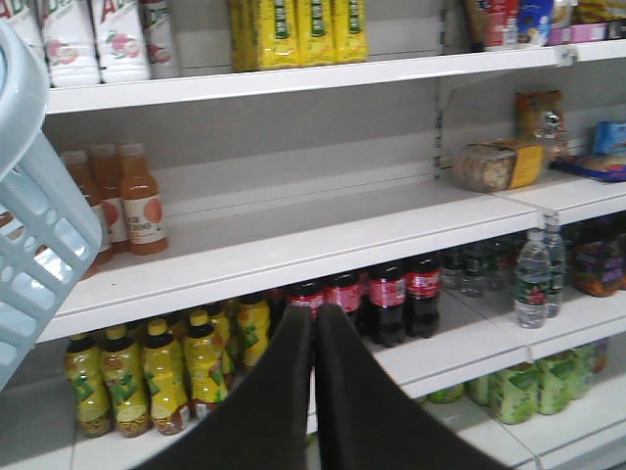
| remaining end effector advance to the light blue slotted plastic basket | 12.0cm. |
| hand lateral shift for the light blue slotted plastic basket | Left: 12.7cm. |
